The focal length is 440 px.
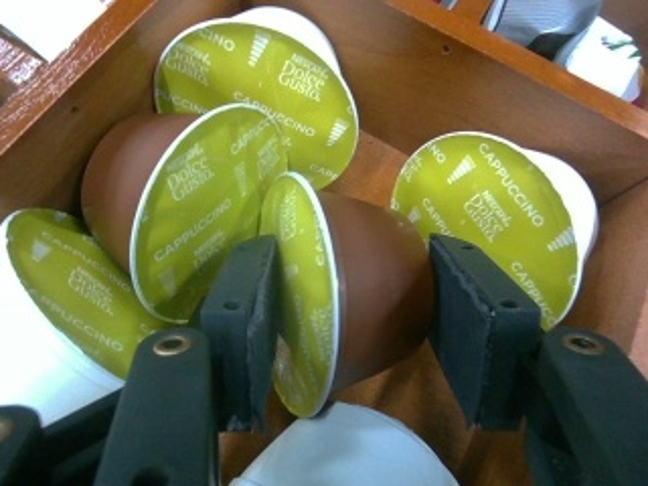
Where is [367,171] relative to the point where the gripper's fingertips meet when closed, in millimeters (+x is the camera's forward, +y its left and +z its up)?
(31, -8, 31)

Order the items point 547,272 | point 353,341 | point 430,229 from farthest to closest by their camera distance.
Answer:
point 430,229 → point 547,272 → point 353,341

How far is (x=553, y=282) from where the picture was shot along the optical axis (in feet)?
0.311

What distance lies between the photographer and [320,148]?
0.116 metres

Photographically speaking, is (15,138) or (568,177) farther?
(568,177)

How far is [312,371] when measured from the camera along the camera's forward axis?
7.7 cm

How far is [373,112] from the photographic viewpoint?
0.451 ft

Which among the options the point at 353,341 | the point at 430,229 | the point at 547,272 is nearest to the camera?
the point at 353,341

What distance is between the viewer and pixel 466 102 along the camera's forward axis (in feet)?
0.385

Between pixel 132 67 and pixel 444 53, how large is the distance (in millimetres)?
74

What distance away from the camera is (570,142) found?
0.111 metres

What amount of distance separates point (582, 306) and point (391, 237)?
57 mm

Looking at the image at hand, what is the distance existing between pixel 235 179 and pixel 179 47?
34mm

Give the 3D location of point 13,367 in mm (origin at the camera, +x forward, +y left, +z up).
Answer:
(72, 52, -21)

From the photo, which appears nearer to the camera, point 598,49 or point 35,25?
point 35,25

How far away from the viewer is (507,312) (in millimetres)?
65

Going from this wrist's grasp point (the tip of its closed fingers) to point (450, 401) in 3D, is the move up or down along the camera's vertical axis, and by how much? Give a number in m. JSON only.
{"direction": "down", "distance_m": 0.037}

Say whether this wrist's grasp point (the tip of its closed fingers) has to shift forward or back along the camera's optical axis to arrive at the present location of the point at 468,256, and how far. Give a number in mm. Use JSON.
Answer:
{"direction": "back", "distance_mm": 31}

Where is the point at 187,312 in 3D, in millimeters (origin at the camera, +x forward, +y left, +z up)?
(90, 28, -14)

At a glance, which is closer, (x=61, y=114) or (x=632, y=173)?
(x=61, y=114)

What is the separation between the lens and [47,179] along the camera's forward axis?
91mm

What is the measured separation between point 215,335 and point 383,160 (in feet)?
0.322

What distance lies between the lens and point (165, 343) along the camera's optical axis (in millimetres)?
62

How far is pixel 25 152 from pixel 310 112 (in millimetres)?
62

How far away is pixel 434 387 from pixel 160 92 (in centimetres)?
10.8

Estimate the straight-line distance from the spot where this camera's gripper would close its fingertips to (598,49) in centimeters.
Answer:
10.1

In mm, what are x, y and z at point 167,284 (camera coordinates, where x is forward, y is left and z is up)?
(89, 32, -9)
